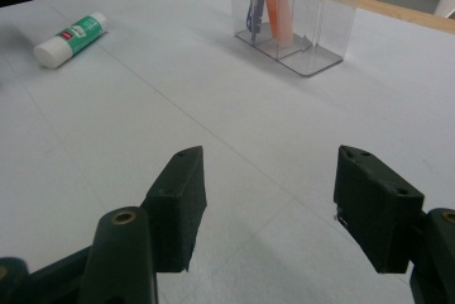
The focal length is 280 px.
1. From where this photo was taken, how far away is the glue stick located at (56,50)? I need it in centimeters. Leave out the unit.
28.9
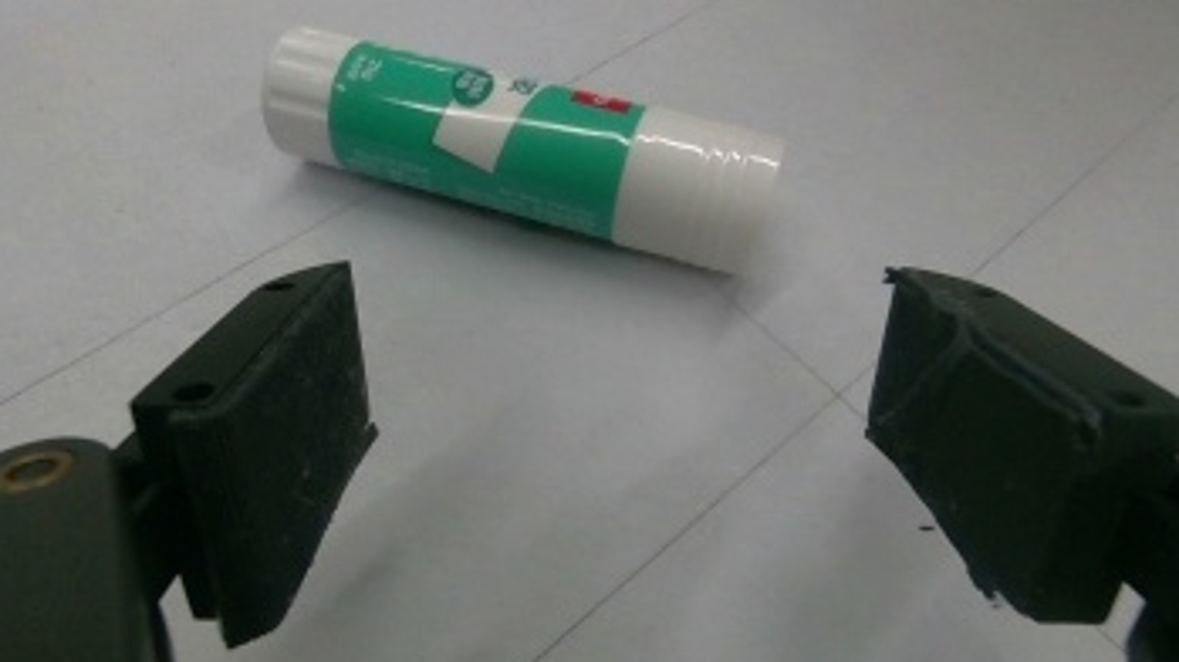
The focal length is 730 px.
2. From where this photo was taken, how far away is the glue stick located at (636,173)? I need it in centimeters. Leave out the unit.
12.8
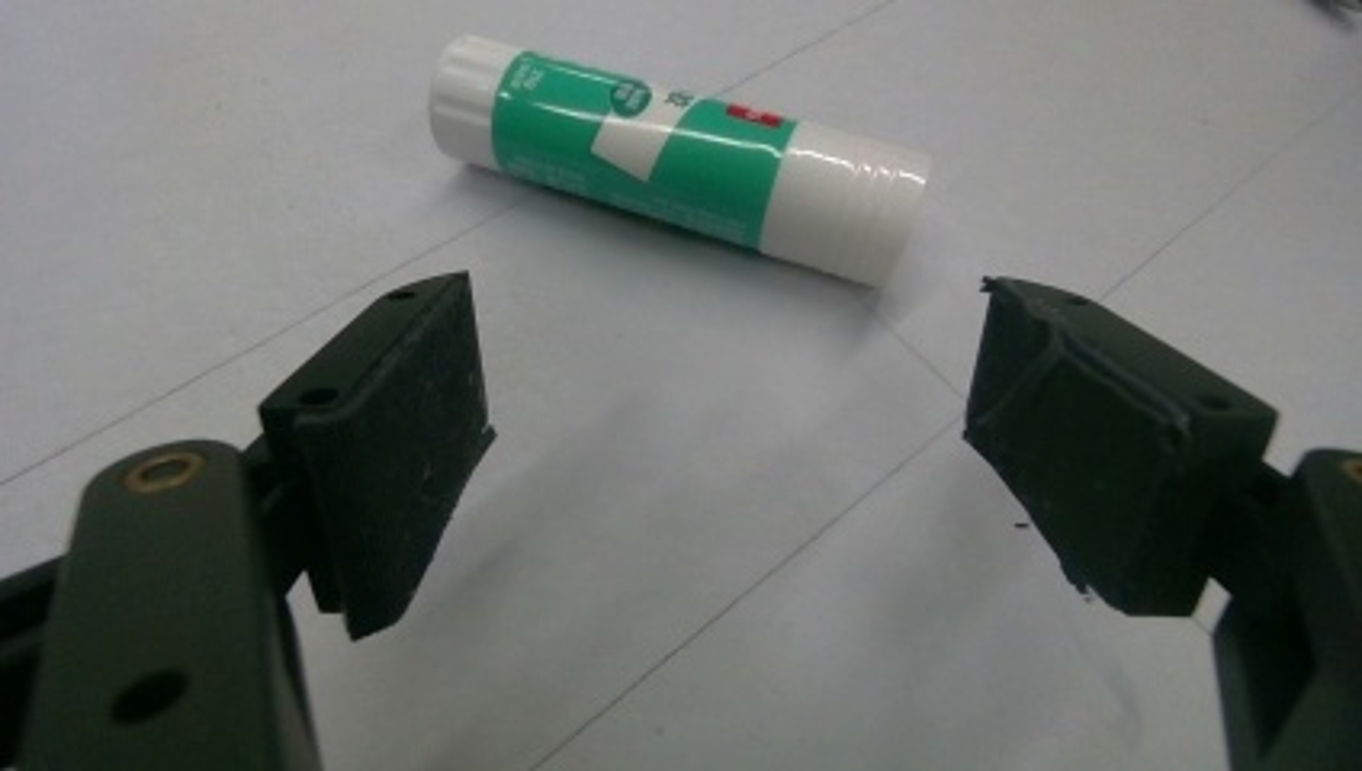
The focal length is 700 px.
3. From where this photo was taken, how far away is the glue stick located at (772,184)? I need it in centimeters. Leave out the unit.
12.6
